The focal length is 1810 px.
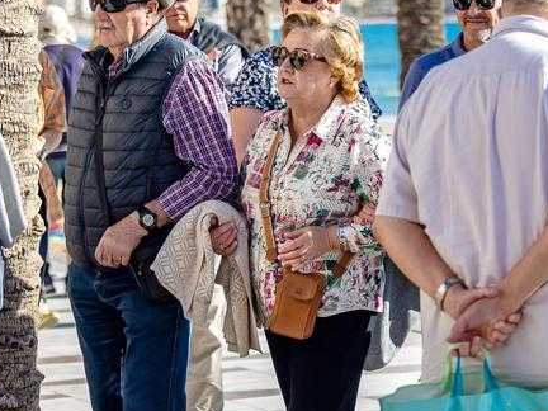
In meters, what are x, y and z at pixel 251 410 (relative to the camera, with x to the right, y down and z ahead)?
(-0.11, 0.97, 8.59)

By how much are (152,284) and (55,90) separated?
562cm

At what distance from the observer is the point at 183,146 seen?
5.62m

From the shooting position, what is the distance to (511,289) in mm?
4100

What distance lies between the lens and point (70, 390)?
9.22 meters

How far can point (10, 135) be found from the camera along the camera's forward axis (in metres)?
6.40

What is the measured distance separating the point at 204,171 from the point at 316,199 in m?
0.41

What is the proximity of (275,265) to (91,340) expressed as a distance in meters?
0.76

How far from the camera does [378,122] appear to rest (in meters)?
5.92

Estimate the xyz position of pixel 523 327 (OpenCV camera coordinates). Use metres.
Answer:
(0.57, 0.28, 4.16)

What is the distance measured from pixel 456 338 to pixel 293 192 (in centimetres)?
138

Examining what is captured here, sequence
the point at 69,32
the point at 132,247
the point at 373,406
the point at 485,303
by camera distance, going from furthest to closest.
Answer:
the point at 69,32 > the point at 373,406 > the point at 132,247 > the point at 485,303

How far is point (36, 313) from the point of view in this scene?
6465 mm

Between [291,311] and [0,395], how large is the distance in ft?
4.86

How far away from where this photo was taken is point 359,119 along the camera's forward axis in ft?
17.9

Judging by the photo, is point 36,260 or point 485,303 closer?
point 485,303

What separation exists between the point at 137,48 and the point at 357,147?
0.79 metres

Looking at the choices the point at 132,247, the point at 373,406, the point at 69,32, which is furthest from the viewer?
the point at 69,32

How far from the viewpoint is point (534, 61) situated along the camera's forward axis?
412 cm

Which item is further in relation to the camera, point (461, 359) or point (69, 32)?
point (69, 32)

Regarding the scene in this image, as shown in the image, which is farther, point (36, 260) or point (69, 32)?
point (69, 32)

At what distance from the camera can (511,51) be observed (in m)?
4.16

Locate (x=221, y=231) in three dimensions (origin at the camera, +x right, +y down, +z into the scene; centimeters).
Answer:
(-16, 8, 555)
